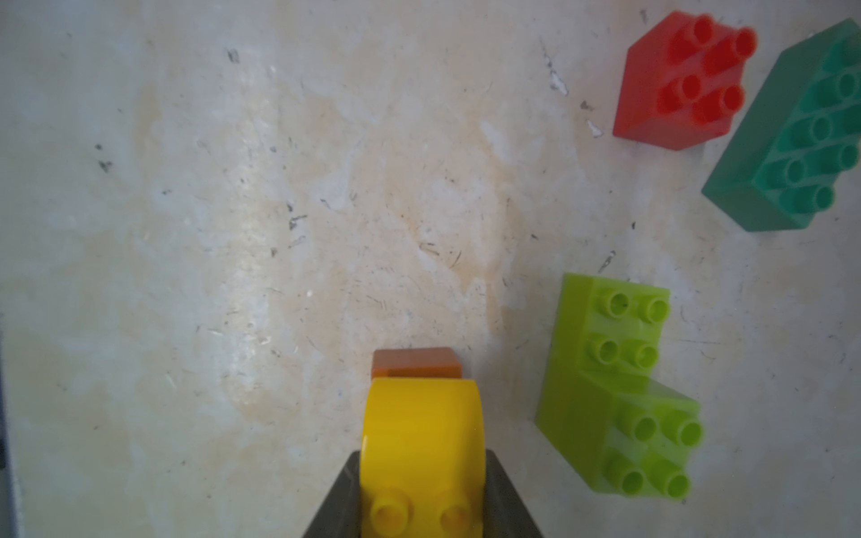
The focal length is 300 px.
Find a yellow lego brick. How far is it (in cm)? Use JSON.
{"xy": [423, 434], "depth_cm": 7.4}
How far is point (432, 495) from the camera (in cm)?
7.1
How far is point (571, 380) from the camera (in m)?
0.11
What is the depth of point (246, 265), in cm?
11.1
